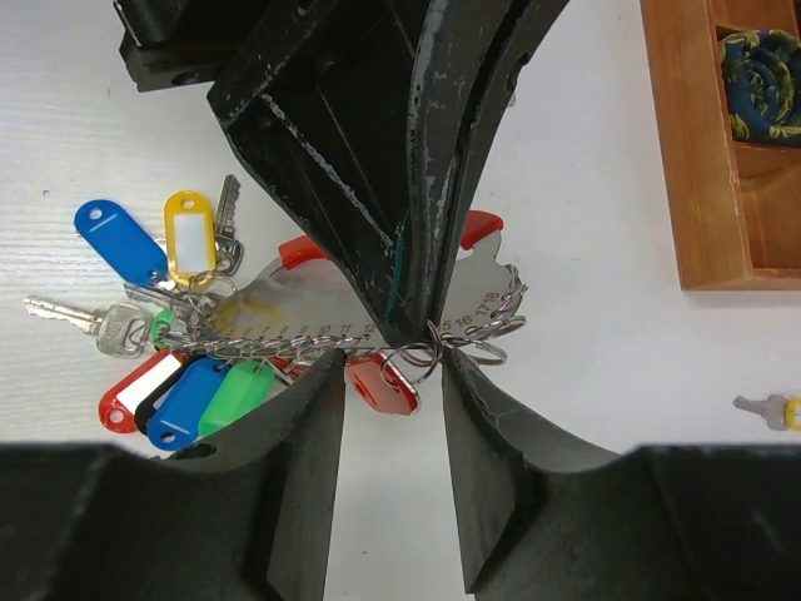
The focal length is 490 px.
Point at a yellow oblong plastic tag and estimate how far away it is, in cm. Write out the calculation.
Pixel: (188, 209)
Opposite edges: (186, 190), (193, 275)
Apparent size = √((193 − 186)² + (275 − 190)²) = 85 px
Actual size ≈ 4.2 cm
Distance = focal length × actual size ÷ apparent size = 490 × 4.2 ÷ 85 = 24.2 cm
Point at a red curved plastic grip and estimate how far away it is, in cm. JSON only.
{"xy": [302, 249], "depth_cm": 22.2}
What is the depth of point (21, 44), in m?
0.23
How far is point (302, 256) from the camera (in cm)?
21.9
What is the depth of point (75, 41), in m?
0.23
